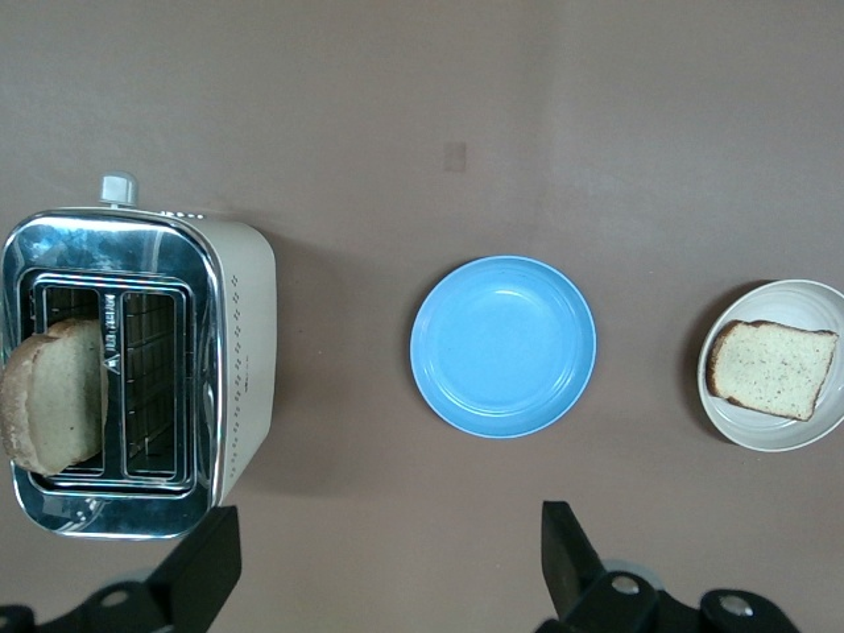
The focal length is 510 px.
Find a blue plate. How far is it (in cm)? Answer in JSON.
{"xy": [503, 339], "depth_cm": 55.4}
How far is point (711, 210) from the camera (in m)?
0.551
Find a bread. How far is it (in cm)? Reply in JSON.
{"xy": [769, 368], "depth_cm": 56.7}
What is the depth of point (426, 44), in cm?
50.7
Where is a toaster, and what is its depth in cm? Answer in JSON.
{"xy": [177, 286], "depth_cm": 35.4}
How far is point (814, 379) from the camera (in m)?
0.571
